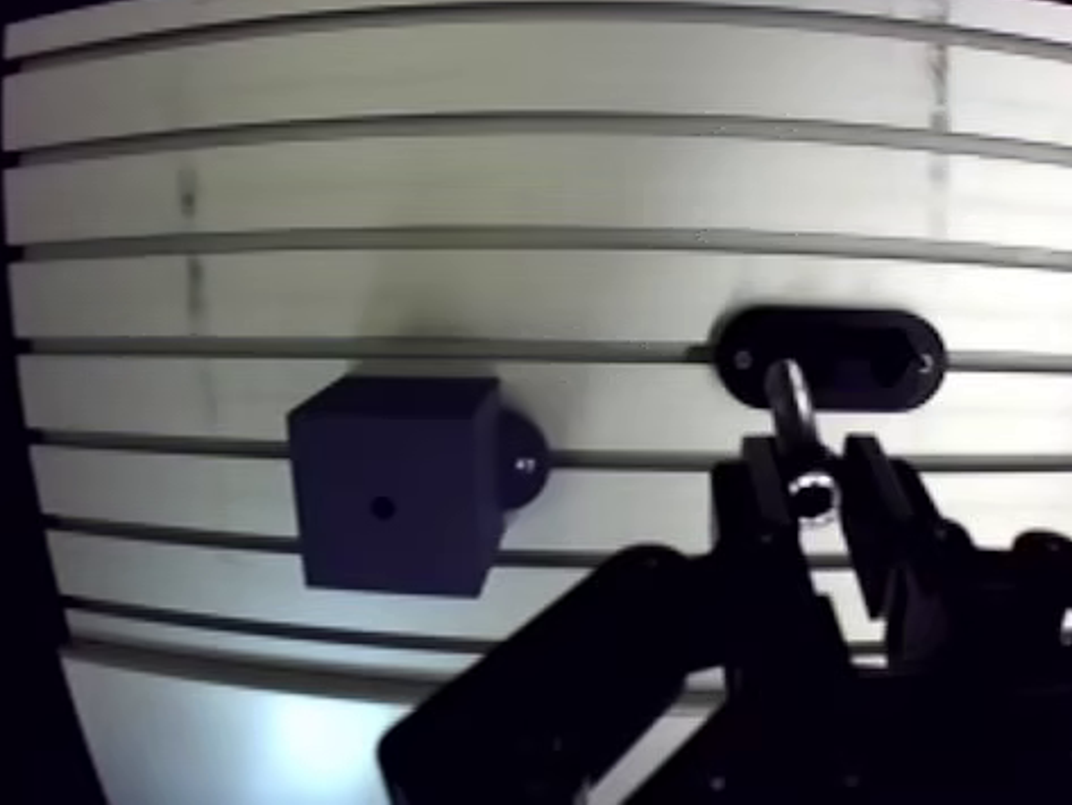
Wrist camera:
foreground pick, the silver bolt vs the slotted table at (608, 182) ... The silver bolt.
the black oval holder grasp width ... 4.4 cm.
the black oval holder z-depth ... 36.9 cm.
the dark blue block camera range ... 32.2 cm.
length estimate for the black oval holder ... 10.7 cm.
